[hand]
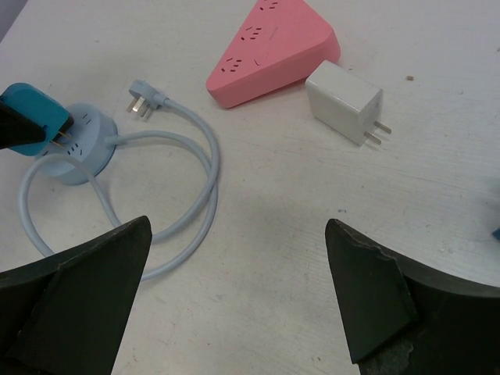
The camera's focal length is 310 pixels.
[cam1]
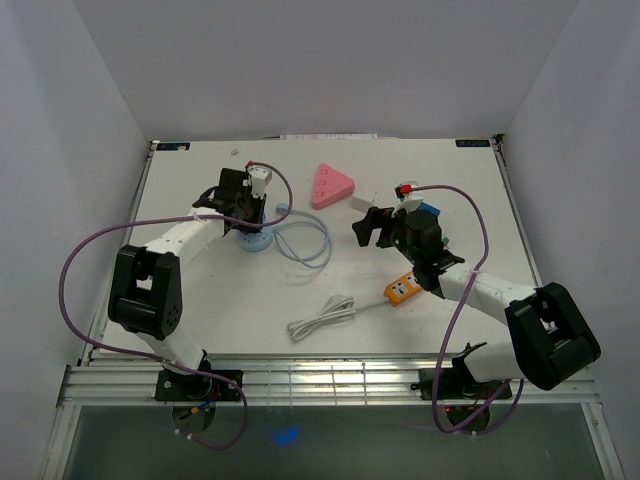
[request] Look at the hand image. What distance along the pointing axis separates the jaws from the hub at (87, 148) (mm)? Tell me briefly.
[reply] Along the gripper's pointing direction, the hub at (87, 148) lies ahead of the fingertips by 177mm.
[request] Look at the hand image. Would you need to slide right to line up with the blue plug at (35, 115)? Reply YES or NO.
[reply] NO
